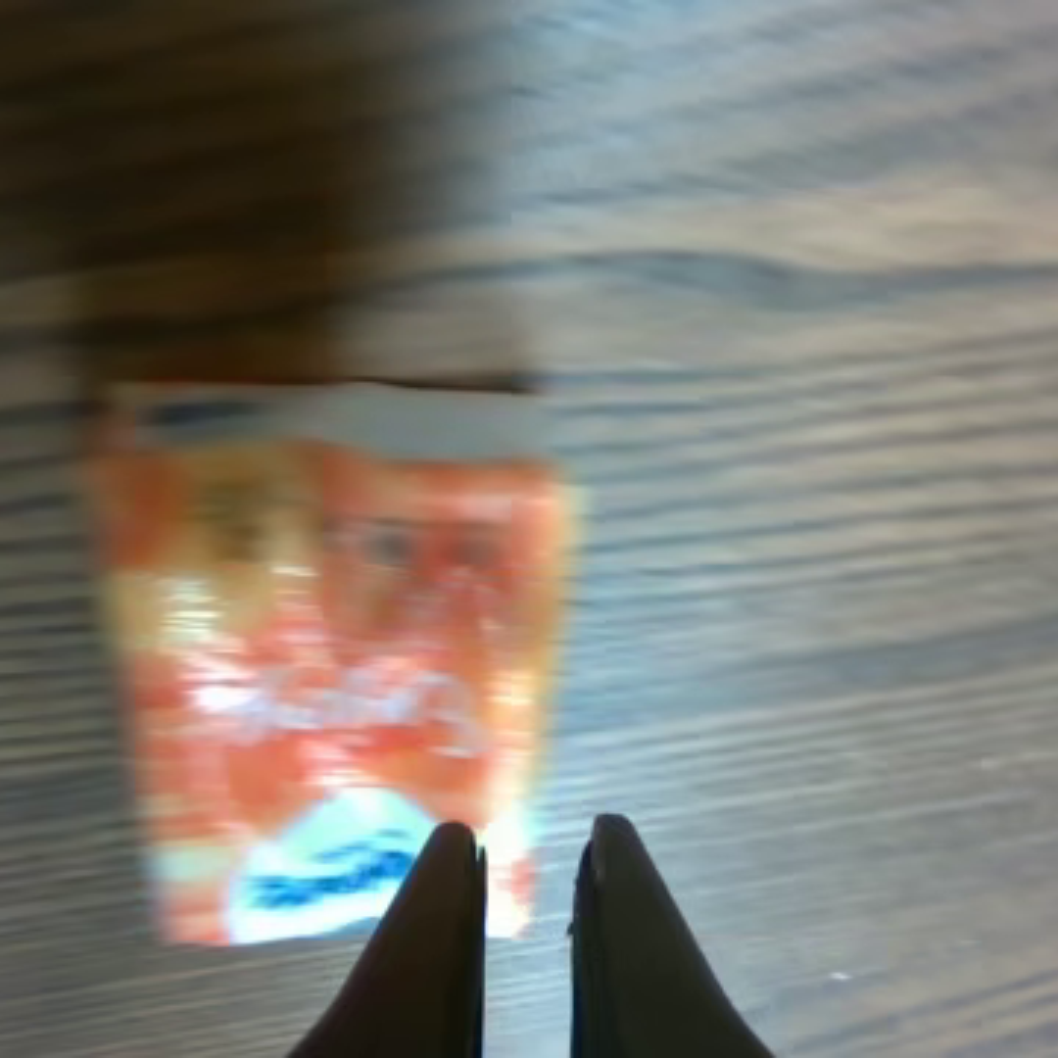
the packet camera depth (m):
0.121
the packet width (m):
0.061
